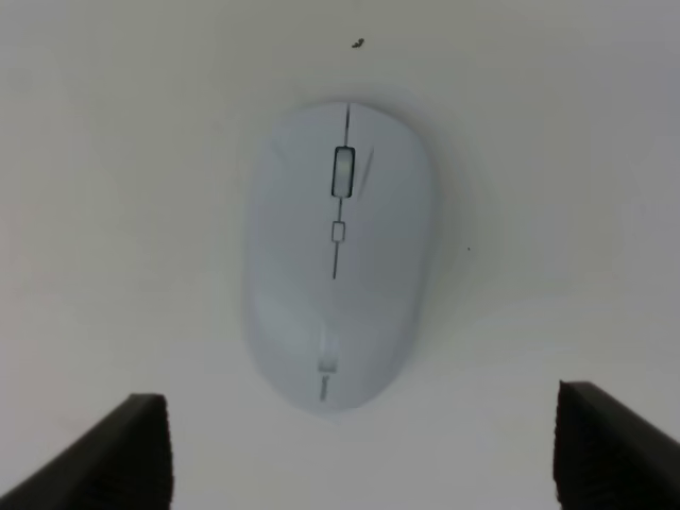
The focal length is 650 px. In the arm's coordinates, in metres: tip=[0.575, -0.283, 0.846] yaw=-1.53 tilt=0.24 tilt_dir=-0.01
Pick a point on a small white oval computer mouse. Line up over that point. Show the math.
Small white oval computer mouse: pixel (338, 255)
Where the gripper would land: (335, 294)
Error right in the picture ≈ 0.002 m
Error up in the picture ≈ 0.014 m
Picture right, in the arm's axes = (cos(yaw), sin(yaw)) = (cos(-1.53), sin(-1.53)) = (0.041, -0.999)
Picture up, in the arm's axes = (-sin(yaw), cos(yaw)) = (0.999, 0.041)
Move = error right × picture right + error up × picture up = 0.002 × (0.041, -0.999) + 0.014 × (0.999, 0.041) = (0.014, -0.001) m
New position = tip + move = (0.575, -0.283) + (0.014, -0.001) = (0.589, -0.284) m
Length of the move = √(0.014² + (-0.001)²) = 0.014 m
Lined up before moving (within 0.02 m)? 0.014 < 0.02, so yes
